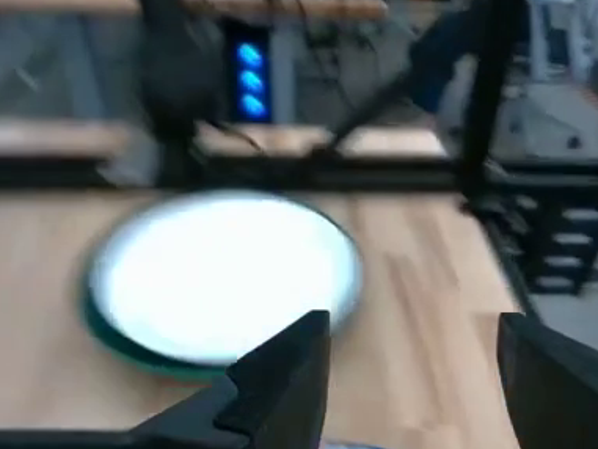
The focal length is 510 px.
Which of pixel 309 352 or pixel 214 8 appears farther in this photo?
pixel 214 8

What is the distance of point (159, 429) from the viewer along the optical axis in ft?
0.201

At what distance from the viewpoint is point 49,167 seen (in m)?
0.679

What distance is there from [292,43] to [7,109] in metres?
1.433

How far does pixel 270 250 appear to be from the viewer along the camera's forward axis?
1.765 feet

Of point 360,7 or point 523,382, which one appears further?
point 360,7

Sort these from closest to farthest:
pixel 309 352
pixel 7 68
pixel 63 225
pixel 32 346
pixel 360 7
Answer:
pixel 309 352 → pixel 32 346 → pixel 63 225 → pixel 360 7 → pixel 7 68

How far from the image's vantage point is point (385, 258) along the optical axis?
55.2 cm

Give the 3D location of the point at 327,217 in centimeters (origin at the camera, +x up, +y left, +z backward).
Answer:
(0.7, -3.2, -54.6)

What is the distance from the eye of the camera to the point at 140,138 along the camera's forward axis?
71.0 cm

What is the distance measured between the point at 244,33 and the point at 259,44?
7.9cm

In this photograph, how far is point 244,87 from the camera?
2.479 meters

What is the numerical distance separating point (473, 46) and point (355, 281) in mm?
303

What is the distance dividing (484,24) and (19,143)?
0.624 metres

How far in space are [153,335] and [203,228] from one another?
14.8cm

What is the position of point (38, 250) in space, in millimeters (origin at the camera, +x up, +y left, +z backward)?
(-28, 267, -565)

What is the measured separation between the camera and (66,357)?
0.448m

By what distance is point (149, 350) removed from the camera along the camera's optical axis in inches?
16.08

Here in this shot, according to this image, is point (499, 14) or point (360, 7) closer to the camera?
point (499, 14)

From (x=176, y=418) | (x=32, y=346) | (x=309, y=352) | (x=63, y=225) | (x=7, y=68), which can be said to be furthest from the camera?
(x=7, y=68)

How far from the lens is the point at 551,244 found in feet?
2.256

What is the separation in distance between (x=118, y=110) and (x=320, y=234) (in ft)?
7.724

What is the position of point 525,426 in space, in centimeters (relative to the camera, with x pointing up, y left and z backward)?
(-3.6, -4.0, -8.4)
